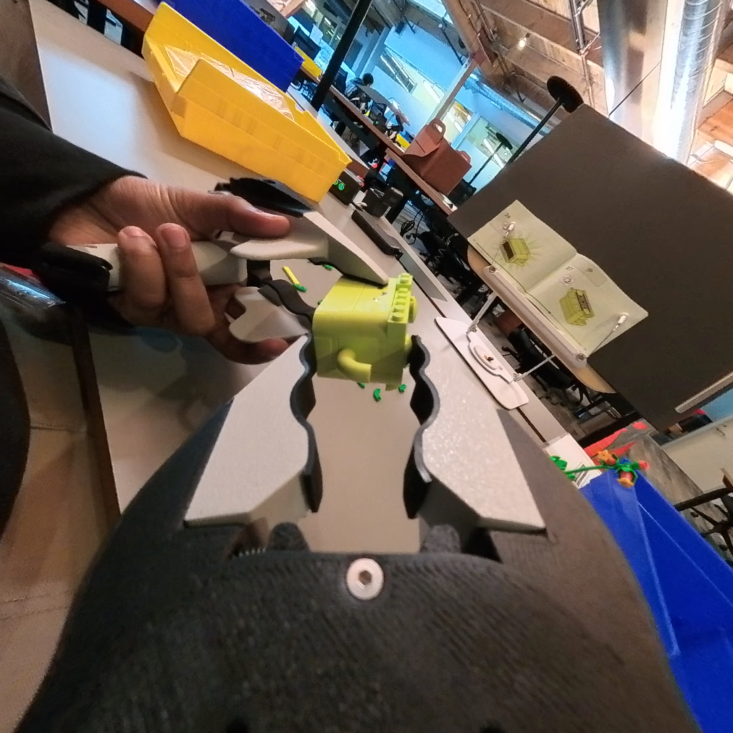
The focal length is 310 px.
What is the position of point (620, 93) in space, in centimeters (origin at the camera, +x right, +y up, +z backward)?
(290.0, 311.4, -351.1)

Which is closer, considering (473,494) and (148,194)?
(473,494)

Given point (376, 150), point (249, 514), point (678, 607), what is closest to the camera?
point (249, 514)

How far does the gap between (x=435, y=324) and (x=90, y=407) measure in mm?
524

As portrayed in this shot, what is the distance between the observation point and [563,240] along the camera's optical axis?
0.493 metres

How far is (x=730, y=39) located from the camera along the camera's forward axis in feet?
9.409

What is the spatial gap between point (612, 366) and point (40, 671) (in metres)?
0.592

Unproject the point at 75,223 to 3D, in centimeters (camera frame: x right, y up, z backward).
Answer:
(-15.9, 7.8, -16.8)

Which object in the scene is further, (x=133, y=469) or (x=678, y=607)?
(x=678, y=607)

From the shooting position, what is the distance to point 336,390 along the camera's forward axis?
298 mm

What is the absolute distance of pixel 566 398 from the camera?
381.5 cm

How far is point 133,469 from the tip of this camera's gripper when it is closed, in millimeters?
139

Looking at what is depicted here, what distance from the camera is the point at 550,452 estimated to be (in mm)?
521

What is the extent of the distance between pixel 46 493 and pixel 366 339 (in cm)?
17.0

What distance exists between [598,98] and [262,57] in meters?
6.077

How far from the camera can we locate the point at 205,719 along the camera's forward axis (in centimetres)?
3.7

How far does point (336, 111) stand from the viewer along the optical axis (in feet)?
8.894

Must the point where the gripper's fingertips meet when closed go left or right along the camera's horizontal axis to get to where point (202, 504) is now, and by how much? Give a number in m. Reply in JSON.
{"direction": "left", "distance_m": 0.035}

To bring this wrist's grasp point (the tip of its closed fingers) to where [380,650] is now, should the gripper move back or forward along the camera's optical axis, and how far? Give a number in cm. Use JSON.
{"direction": "back", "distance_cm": 11.0}

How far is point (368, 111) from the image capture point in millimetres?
2765

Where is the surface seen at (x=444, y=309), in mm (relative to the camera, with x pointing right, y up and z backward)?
(179, 131, -707)

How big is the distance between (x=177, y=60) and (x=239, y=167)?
174mm

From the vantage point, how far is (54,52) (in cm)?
38.3

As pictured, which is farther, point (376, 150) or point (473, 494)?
point (376, 150)

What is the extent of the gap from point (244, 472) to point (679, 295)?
602 millimetres

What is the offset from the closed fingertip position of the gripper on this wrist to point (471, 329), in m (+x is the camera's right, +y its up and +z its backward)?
(0.224, 0.064, -0.503)

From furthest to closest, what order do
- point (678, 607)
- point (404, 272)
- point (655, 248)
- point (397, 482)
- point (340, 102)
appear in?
point (340, 102)
point (404, 272)
point (655, 248)
point (678, 607)
point (397, 482)
